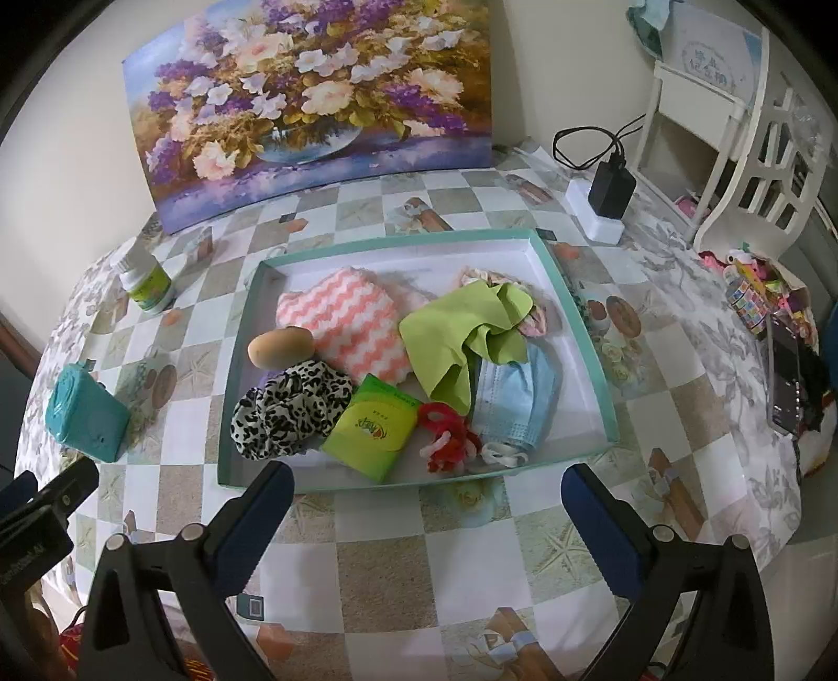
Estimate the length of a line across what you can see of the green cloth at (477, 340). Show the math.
Physical size ≈ 9.8 cm
Opposite edges: (416, 376), (529, 311)
Size in the image = sqrt((529 - 416)^2 + (376 - 311)^2) = 130 px
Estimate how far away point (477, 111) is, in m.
0.369
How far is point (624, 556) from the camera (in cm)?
6.1
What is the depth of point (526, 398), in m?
0.214
